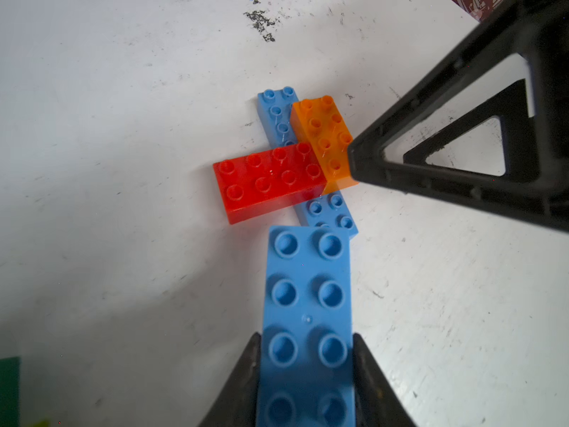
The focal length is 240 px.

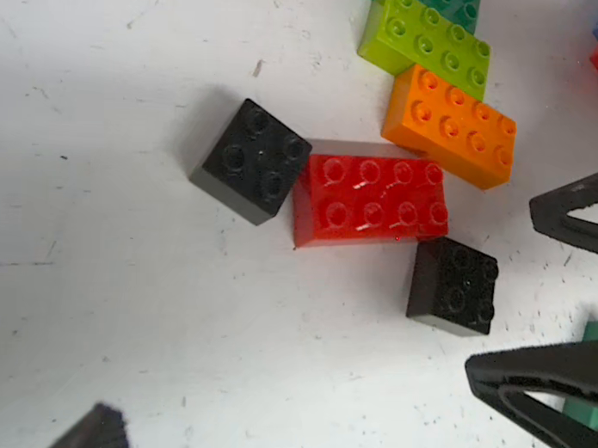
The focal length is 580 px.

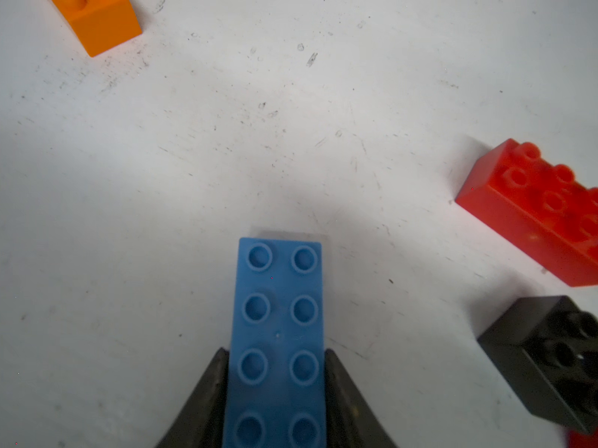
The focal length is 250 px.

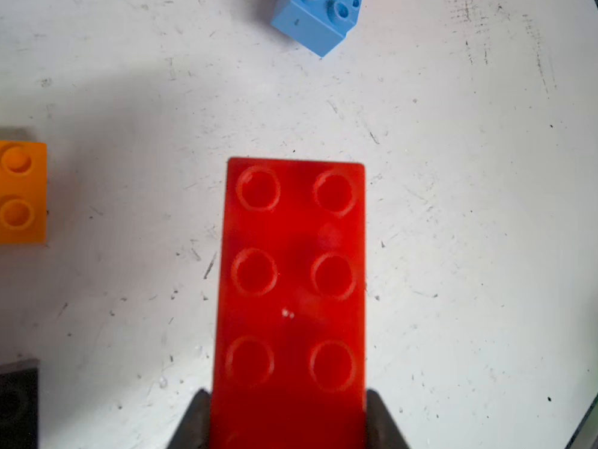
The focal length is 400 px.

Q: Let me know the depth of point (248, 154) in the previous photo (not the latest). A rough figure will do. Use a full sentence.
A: The range from the camera to point (248, 154) in the previous photo (not the latest) is 125 mm.
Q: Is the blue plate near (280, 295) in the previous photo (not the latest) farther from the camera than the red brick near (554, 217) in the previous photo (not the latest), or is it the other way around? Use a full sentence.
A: Of the blue plate near (280, 295) in the previous photo (not the latest) and the red brick near (554, 217) in the previous photo (not the latest), the camera is farther from the red brick.
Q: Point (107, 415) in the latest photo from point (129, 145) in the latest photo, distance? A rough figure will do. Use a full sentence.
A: A string stretched from point (107, 415) in the latest photo to point (129, 145) in the latest photo would measure 96 mm.
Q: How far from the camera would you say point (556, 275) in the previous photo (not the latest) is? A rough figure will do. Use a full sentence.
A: The scene depth at point (556, 275) in the previous photo (not the latest) is 132 mm.
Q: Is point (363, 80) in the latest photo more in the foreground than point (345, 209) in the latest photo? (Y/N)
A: N
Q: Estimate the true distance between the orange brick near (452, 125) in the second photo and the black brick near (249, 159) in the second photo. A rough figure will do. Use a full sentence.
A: The straight-line distance between the orange brick near (452, 125) in the second photo and the black brick near (249, 159) in the second photo is 97 mm.
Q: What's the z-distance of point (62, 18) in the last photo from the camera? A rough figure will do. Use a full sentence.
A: The distance from the camera to point (62, 18) in the last photo comes out to 156 mm.
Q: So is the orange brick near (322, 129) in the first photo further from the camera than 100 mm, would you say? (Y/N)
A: Y
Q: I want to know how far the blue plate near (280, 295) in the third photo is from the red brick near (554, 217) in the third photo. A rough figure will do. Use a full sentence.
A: The direct distance between the blue plate near (280, 295) in the third photo and the red brick near (554, 217) in the third photo works out to 121 mm.
